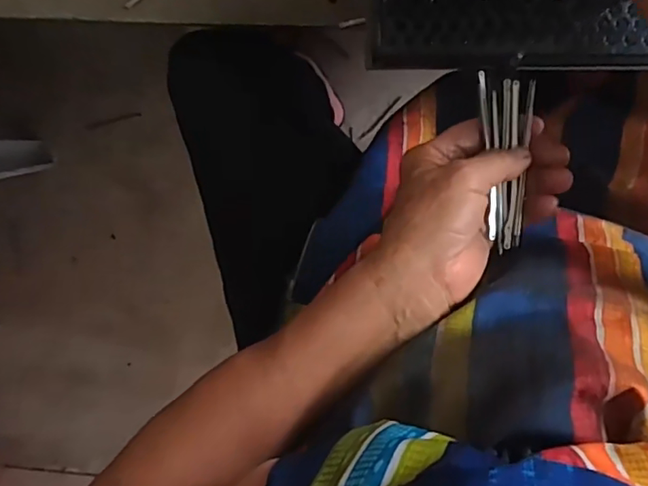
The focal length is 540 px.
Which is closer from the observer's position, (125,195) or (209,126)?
(209,126)

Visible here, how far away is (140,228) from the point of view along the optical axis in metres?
1.10

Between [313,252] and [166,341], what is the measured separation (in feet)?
2.58

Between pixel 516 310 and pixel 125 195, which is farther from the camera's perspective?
pixel 125 195

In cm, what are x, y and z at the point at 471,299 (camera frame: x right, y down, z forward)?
(8.5, 3.2, 30.8)

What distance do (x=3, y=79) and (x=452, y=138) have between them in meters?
0.99

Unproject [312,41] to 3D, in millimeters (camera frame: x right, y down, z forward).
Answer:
(-18, -329, 869)

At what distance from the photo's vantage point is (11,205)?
1.05 metres

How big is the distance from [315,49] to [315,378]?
2.277 ft

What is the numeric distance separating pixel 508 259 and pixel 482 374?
0.306 ft

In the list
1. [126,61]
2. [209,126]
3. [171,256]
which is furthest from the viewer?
[171,256]

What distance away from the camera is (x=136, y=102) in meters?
1.05

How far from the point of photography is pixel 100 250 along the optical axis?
1102 mm

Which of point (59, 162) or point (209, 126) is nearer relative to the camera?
point (209, 126)

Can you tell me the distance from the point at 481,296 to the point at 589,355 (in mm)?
68

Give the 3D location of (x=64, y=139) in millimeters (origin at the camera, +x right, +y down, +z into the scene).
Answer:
(-477, -196, 1059)

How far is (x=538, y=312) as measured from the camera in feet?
0.95

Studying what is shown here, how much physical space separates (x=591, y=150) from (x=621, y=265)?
154 mm

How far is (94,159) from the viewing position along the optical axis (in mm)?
1076

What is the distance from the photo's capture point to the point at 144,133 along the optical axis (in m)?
1.07

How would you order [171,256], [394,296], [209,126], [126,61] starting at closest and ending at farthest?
[394,296]
[209,126]
[126,61]
[171,256]

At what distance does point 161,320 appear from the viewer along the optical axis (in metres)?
1.13

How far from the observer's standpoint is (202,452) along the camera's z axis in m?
0.31
